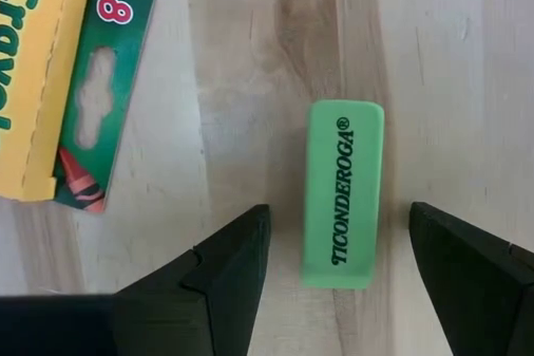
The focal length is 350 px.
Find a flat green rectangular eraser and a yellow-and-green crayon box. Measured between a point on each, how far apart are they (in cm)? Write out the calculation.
Flat green rectangular eraser: at (343, 193), depth ≈ 9.9 cm
Yellow-and-green crayon box: at (41, 87), depth ≈ 9.4 cm
Difference across the image ≈ 8.9 cm
Depth difference = 9.9 - 9.4 = 0.5 cm
Distance = sqrt(difference across the image^2 + depth difference^2) = sqrt(8.9^2 + 0.5^2) = 8.9 cm
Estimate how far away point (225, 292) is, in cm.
6.7
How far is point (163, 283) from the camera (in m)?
0.06
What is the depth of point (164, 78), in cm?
10.4
